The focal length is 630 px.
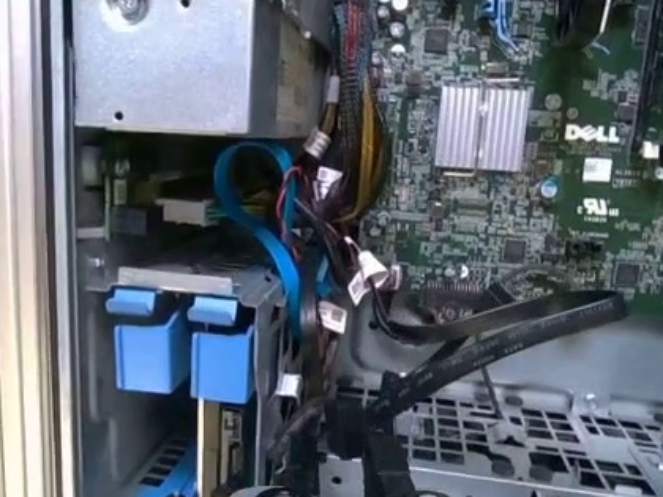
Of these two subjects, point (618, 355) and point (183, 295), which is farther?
point (618, 355)

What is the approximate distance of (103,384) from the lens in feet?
0.833

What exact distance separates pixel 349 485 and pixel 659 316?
0.194m

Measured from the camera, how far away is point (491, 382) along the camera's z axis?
341mm

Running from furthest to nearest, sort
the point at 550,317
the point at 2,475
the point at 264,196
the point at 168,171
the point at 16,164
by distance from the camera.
the point at 2,475 → the point at 16,164 → the point at 264,196 → the point at 168,171 → the point at 550,317

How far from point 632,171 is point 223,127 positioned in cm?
22.4

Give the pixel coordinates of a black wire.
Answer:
(415, 382)

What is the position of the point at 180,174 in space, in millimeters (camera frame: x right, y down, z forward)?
(-68, -34, 280)

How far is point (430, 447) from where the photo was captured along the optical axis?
0.306m

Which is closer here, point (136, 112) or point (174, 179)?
point (136, 112)

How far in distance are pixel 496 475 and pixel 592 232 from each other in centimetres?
13.6

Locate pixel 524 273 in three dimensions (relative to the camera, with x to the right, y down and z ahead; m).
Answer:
(0.103, 0.014, 0.342)

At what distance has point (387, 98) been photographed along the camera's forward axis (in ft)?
1.092

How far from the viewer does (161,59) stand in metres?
0.201

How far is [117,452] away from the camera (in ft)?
0.902

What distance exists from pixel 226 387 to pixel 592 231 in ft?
0.700

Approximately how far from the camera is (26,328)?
1.334ft

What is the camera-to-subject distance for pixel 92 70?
20.5cm
